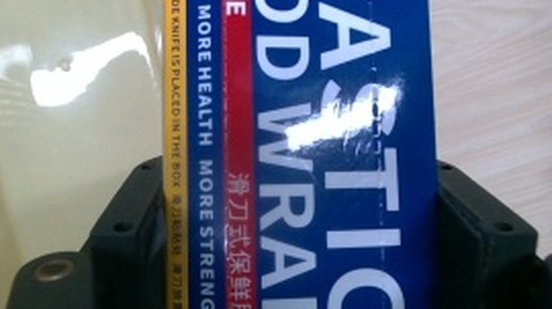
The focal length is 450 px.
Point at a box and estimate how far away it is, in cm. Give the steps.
Location: (299, 177)
Endpoints: (164, 160), (434, 157)
Apparent span = √((434 − 164)² + (160 − 157)²) = 270 px
Actual span ≈ 5.3 cm
Depth = focal length × actual span ÷ apparent span = 450 × 5.3 ÷ 270 = 8.8 cm
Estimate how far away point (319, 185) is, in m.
0.085
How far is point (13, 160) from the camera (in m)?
0.335
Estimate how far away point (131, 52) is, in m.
0.346
